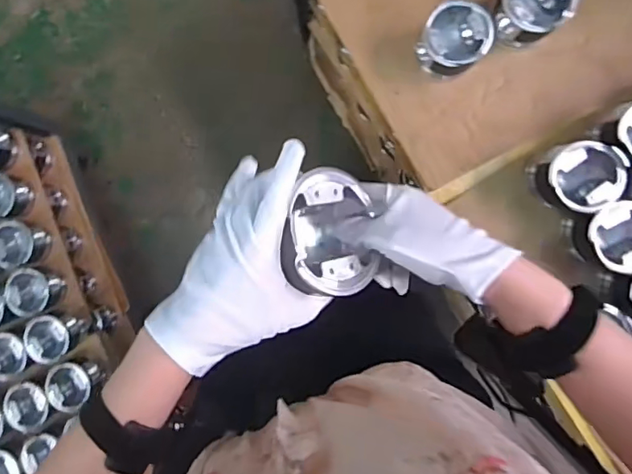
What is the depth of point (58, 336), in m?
1.089
